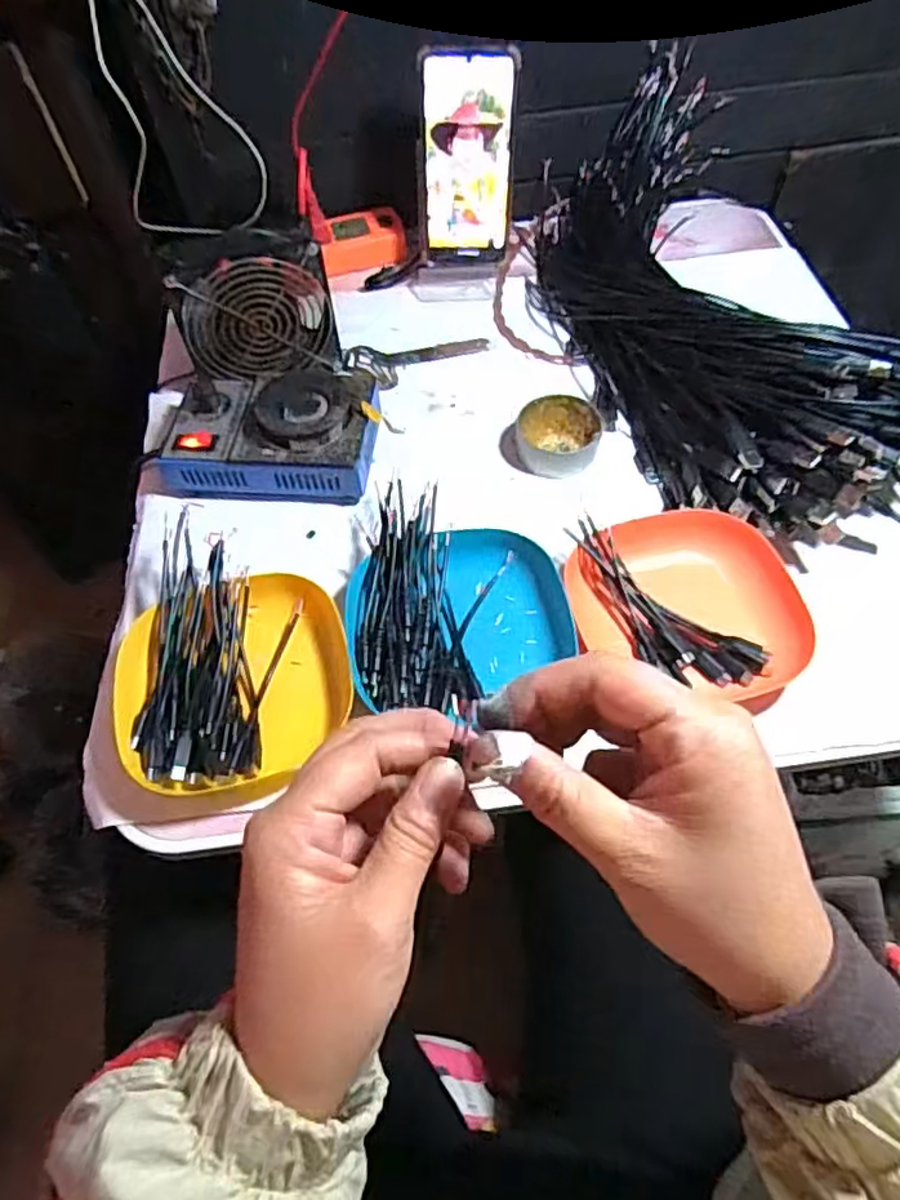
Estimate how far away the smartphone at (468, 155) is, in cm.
63.0
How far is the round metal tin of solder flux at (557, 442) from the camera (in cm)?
57.3
